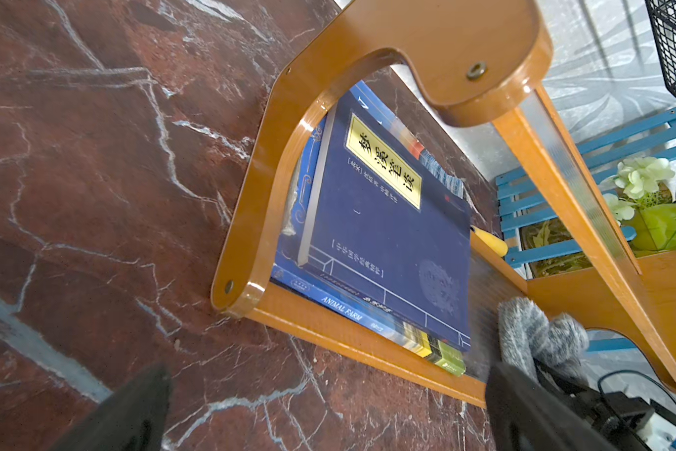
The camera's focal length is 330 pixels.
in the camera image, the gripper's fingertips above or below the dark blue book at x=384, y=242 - Below.
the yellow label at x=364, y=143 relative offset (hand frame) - Right by 27 mm / up by 8 mm / forward by 174 mm.
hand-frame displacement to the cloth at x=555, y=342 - Right by 276 mm / down by 245 mm / forward by 221 mm.
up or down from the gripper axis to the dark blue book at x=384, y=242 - Down.
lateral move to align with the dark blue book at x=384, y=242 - Right by 39 mm.
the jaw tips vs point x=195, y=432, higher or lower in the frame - Higher.
